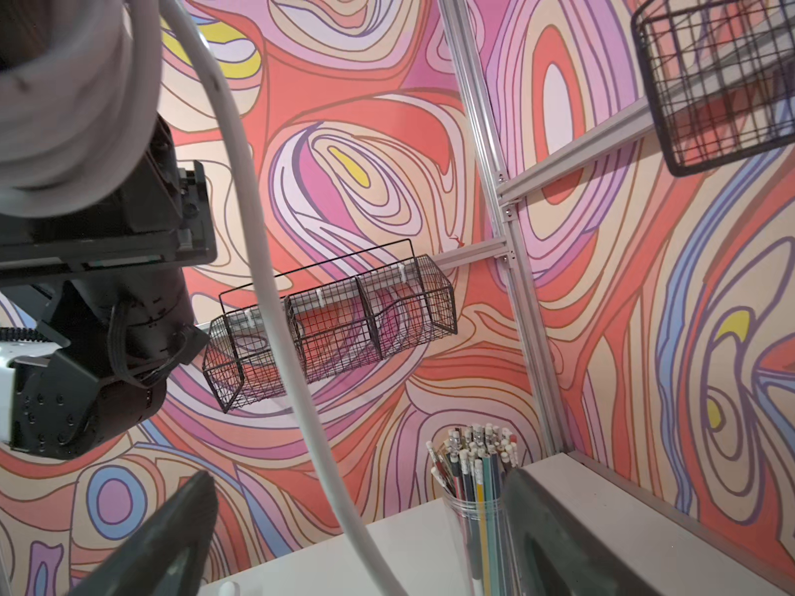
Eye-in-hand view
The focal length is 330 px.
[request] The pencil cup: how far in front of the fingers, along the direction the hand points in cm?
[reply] 13.5 centimeters.
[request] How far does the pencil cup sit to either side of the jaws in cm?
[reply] 11.4 centimeters to the right.
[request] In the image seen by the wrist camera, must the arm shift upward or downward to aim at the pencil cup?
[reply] Down.
